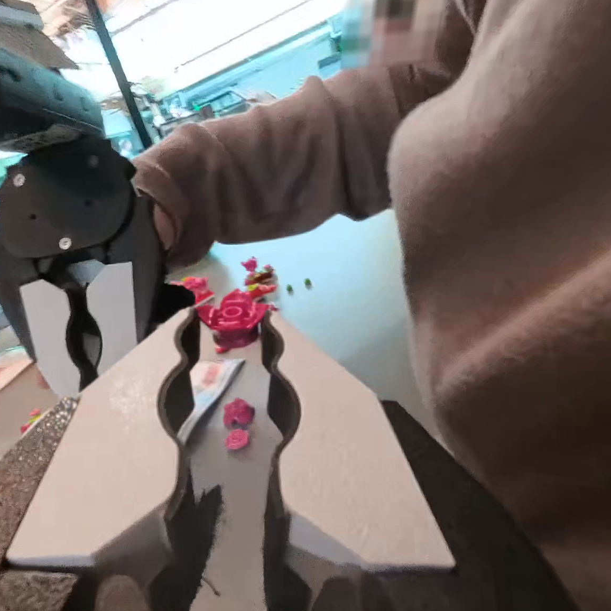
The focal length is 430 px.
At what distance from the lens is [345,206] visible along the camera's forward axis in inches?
13.38

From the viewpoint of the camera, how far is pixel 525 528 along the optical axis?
0.13m

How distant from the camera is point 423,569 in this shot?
0.206 ft

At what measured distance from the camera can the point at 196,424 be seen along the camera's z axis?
0.28m

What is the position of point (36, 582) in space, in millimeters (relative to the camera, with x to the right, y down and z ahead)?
(-38, 39, 50)

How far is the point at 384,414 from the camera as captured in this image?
0.09 meters

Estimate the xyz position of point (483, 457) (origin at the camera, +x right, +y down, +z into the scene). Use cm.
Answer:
(5.1, 4.7, 13.5)

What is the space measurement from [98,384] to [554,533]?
12.7 cm

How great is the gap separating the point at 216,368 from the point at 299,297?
0.13m

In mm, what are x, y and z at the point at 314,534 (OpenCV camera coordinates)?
(1, 36, 65)

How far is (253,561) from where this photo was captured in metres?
0.18

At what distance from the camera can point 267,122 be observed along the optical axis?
0.990 feet

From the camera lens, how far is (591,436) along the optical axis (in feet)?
0.36

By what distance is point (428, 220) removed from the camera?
0.479 feet
